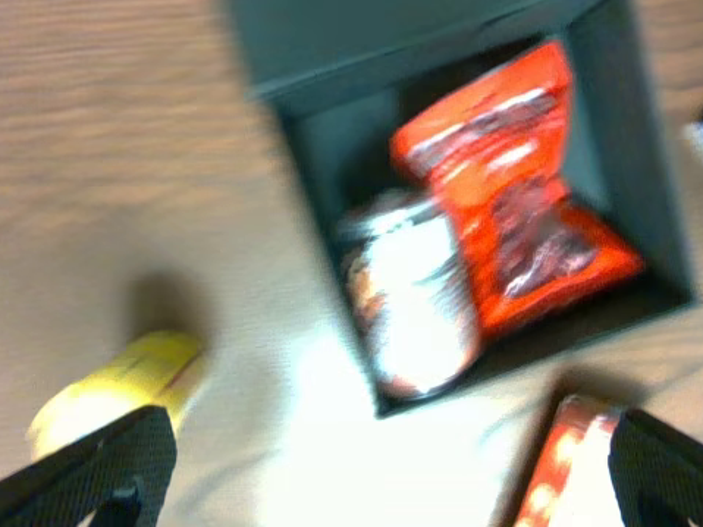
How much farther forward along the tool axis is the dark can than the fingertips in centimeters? About 15.6cm.
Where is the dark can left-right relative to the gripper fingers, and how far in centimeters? 0.8cm to the right.
